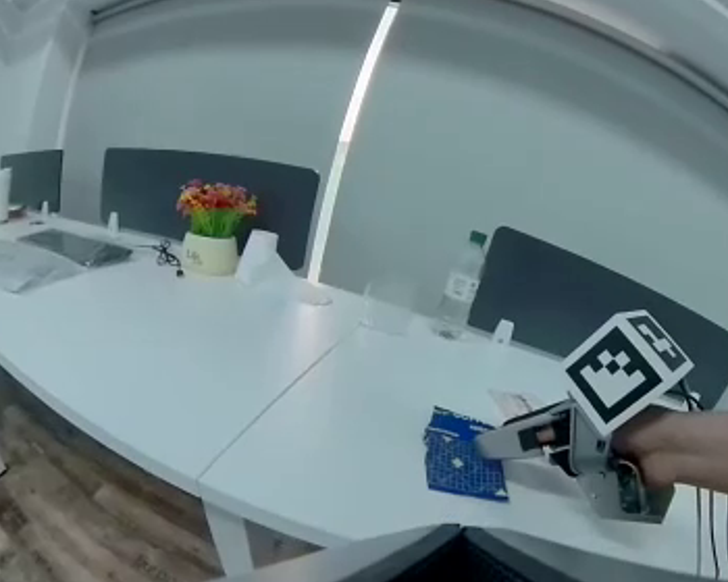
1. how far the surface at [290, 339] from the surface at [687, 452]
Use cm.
48.2
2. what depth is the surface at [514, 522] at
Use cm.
19.5
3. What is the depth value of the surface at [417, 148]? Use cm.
95.5
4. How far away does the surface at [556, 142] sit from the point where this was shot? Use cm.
81.4
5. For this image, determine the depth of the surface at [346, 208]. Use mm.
1052
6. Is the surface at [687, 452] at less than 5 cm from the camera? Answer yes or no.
no
